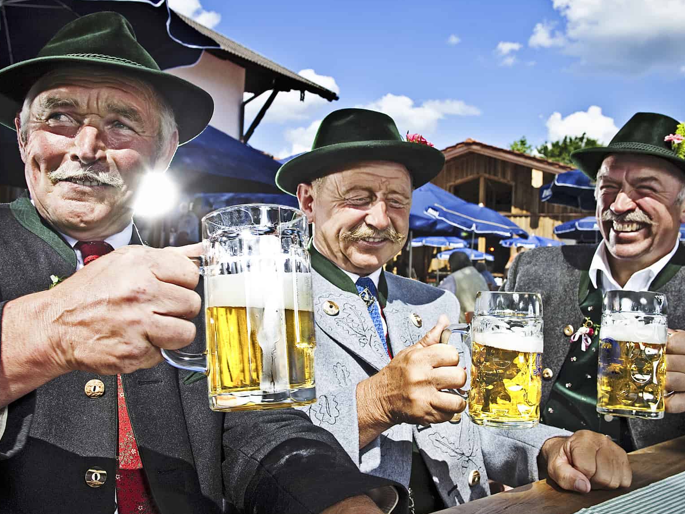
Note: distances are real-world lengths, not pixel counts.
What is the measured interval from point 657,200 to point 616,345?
1.18m

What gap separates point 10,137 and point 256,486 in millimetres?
3962

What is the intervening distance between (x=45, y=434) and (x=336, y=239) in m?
1.18

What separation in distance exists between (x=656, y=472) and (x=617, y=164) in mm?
1408

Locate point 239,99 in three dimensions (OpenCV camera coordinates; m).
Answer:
(-2.13, -3.28, 12.13)

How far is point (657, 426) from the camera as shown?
227 centimetres

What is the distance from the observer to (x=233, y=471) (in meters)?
1.39

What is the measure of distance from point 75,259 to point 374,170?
1107mm

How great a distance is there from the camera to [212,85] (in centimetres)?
1120

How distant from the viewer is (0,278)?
54.8 inches

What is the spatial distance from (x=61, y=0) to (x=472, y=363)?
355 cm

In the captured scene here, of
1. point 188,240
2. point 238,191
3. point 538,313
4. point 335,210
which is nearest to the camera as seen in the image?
point 538,313

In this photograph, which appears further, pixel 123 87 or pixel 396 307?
pixel 396 307

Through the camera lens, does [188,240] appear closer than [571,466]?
No

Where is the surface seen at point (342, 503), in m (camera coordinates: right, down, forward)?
(0.00, 0.42, 1.02)

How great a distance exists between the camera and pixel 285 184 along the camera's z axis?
2.52 m

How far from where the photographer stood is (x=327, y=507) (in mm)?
1022

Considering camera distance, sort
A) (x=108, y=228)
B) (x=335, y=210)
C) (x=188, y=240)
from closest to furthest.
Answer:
(x=108, y=228) < (x=335, y=210) < (x=188, y=240)

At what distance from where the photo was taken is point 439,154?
94.1 inches

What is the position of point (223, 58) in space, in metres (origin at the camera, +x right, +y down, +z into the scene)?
(-2.31, -3.88, 11.37)

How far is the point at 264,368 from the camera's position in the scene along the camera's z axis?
897 mm

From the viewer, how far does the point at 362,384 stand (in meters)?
1.55

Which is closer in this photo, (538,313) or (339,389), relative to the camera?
(538,313)
